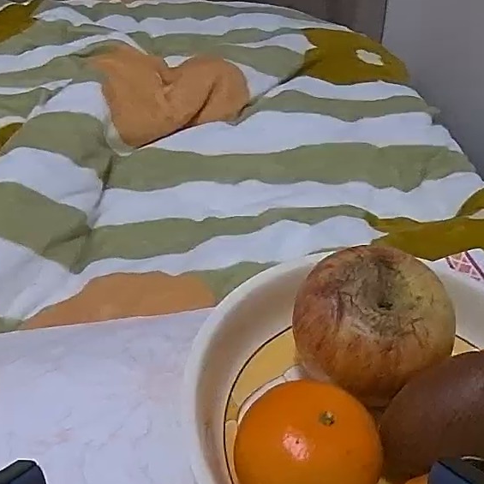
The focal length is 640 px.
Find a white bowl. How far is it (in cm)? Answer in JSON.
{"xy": [248, 318], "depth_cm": 30.2}
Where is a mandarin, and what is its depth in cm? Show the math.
Pixel: (306, 450)
Opposite edges: (233, 452), (381, 452)
Apparent size = 381 - 233 = 148 px
True size ≈ 5.7 cm
Depth = focal length * true size / apparent size = 640 * 5.7 / 148 = 24.6 cm
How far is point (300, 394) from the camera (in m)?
0.244
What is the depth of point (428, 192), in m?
0.747
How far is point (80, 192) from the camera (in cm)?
66.3
